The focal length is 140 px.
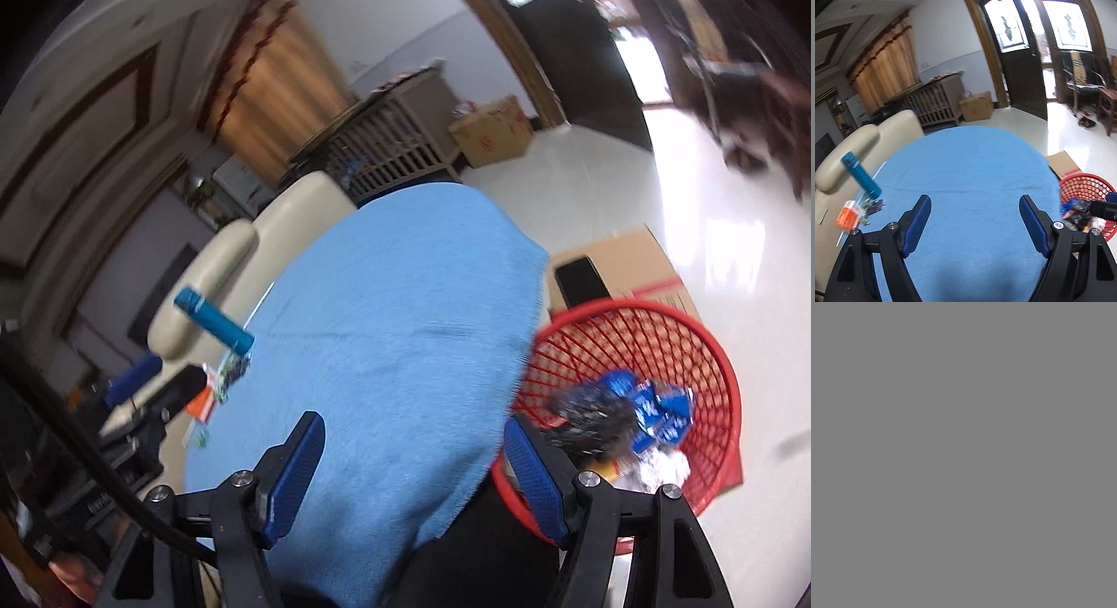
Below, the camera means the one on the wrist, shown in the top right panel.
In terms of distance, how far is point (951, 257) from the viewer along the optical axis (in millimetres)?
239

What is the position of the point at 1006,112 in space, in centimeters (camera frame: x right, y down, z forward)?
(68.8, -66.4, 229.1)

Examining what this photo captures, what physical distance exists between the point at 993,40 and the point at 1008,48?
37.7 cm

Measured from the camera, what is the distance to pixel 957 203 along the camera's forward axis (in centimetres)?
36.2

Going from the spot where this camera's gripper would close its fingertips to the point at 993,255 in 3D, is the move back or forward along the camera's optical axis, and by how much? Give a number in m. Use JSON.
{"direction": "forward", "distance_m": 0.092}

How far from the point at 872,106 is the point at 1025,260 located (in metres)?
4.260

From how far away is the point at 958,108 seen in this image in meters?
2.221

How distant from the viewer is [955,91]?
7.052 feet

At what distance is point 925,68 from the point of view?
2392 millimetres

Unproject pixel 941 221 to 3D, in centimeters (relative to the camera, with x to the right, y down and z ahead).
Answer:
(-6.4, 17.9, 32.6)

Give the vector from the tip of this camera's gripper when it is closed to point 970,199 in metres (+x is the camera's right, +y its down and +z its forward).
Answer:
(0.003, 0.085, 0.232)

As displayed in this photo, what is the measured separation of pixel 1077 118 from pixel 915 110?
2.551 m

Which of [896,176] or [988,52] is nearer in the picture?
[896,176]

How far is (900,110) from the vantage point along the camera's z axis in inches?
92.60

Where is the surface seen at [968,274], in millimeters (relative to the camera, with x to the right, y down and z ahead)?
(1, 238, 198)

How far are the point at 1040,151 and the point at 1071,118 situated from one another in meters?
0.911

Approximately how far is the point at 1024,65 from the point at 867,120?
4128mm

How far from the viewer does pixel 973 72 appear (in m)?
2.231

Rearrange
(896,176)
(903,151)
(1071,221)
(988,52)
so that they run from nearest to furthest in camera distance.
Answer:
1. (1071,221)
2. (896,176)
3. (903,151)
4. (988,52)

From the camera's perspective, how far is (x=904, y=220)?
80mm

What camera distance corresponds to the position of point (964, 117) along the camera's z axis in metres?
2.389

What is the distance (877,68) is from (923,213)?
3722 mm

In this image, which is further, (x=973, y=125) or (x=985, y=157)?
(x=973, y=125)

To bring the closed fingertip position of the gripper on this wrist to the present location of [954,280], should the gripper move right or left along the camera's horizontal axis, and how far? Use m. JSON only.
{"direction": "left", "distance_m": 0.034}

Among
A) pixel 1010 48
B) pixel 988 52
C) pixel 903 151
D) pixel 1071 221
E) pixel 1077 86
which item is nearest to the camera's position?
pixel 1071 221

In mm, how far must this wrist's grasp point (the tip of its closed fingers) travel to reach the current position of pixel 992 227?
198
